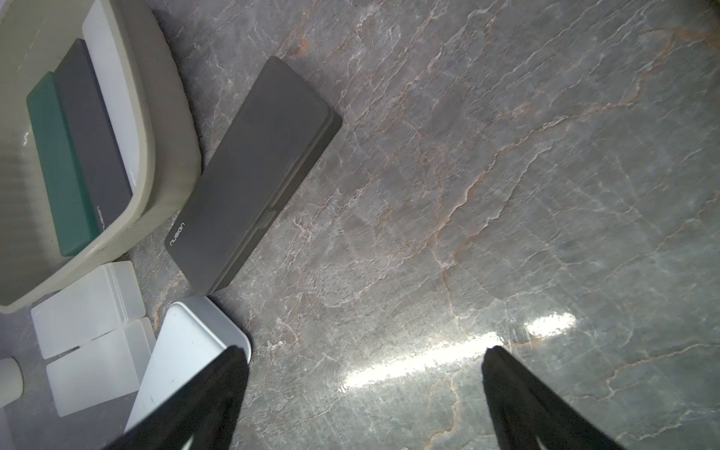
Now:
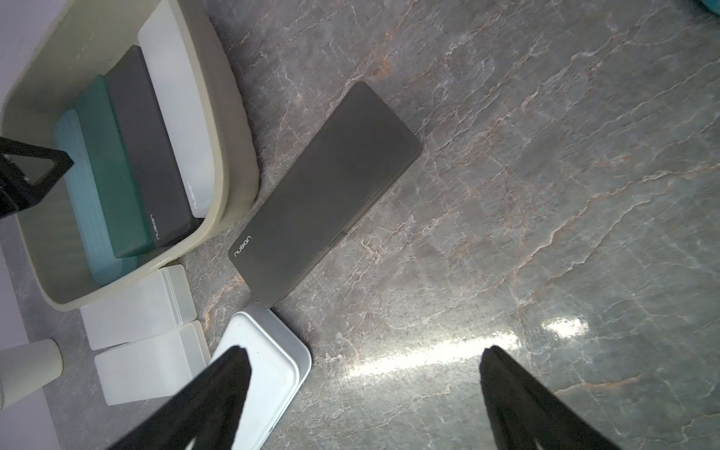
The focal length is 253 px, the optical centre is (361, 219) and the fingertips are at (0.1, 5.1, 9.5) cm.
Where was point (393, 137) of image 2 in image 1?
[305, 106]
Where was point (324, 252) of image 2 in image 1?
[254, 232]
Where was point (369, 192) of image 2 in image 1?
[288, 164]
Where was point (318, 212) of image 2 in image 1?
[244, 189]
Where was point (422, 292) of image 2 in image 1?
[352, 265]
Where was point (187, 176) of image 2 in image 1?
[128, 162]
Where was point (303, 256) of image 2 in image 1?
[233, 237]
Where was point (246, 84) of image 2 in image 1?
[184, 76]
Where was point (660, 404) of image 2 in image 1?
[584, 358]
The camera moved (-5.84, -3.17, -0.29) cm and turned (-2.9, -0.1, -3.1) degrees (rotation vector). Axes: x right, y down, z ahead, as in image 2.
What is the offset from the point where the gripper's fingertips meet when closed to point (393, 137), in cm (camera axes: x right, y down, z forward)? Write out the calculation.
Same point in image 1: (305, 106)
Lens distortion: small
Without the rotation = (305, 106) rotated by (2.9, 0.1, 3.1) degrees = (311, 87)
Disparity in x = 311 - 393 = -82 px
Pixels from centre = 311 - 361 = -50 px
Depth = (focal length × move right - pixels from centre × move ahead) / disparity = (253 × (-5.84) - (-50) × (-0.29)) / (-82) = (-1477.52 - 14.5) / (-82) = -1492.02 / (-82) = 18.2 cm
Right of the camera ≈ 2.3 cm
Down from the camera ≈ -5.5 cm
From the fingertips = (right, down, depth) - fingertips = (2.3, -5.5, 18.2) - (0.1, 5.1, 9.5) = (2.2, -10.6, 8.7) cm
If I closed now, would that point be between the fingertips? no
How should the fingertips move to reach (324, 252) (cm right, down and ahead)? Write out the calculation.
Same point in image 1: (254, 232)
Lens distortion: small
Without the rotation = (254, 232) rotated by (2.9, 0.1, 3.1) degrees = (254, 213)
Disparity in x = 254 - 324 = -70 px
Pixels from centre = 254 - 361 = -107 px
Depth = (focal length × move right - pixels from centre × move ahead) / disparity = (253 × (-5.84) - (-107) × (-0.29)) / (-70) = (-1477.52 - 31.03) / (-70) = -1508.55 / (-70) = 21.6 cm
Right of the camera = (x - centre x) × depth / focal length = (324 - 361) × 21.6 / 253 = -3.2 cm
Down from the camera = (y - centre y) × depth / focal length = (252 - 219) × 21.6 / 253 = 2.8 cm
From the fingertips = (right, down, depth) - fingertips = (-3.2, 2.8, 21.6) - (0.1, 5.1, 9.5) = (-3.3, -2.3, 12.1) cm
If I closed now, would that point be between the fingertips? no
